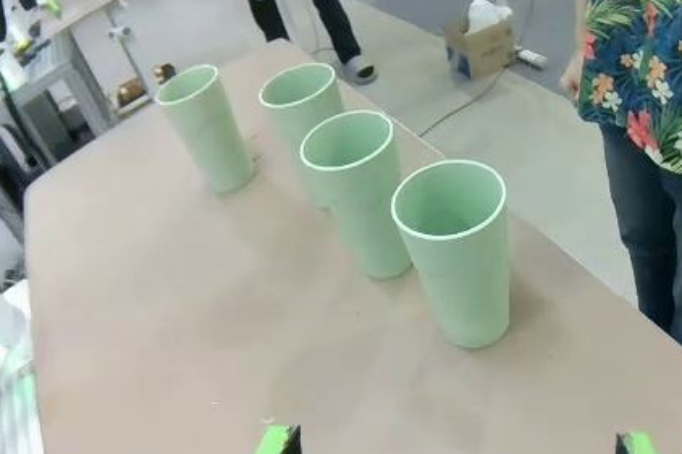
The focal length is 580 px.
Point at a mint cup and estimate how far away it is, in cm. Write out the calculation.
Pixel: (448, 210)
Edge pixels: (412, 257), (507, 251)
Size in the image = √((507 − 412)² + (257 − 251)²) = 95 px
Physical size ≈ 7.3 cm
Distance from the camera = focal length × physical size ÷ size in the image = 580 × 7.3 ÷ 95 = 44.6 cm
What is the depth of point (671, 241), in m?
1.020
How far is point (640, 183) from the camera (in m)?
0.915
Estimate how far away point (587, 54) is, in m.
0.733
